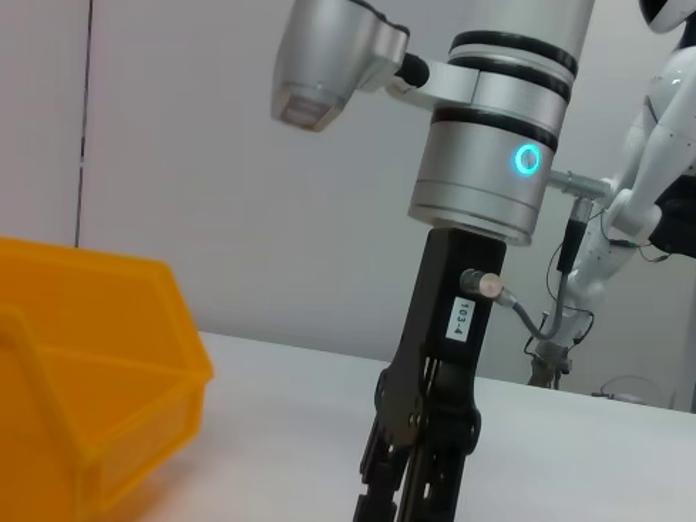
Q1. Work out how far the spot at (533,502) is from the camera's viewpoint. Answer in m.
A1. I'd estimate 0.526 metres.

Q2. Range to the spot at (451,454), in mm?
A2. Around 383 millimetres.

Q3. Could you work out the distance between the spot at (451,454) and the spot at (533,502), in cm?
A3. They're about 16.9 centimetres apart.

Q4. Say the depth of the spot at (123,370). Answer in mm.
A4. 505 millimetres, roughly.

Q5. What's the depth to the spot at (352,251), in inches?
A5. Depth: 31.8 inches.

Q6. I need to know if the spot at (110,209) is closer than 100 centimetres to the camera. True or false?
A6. true

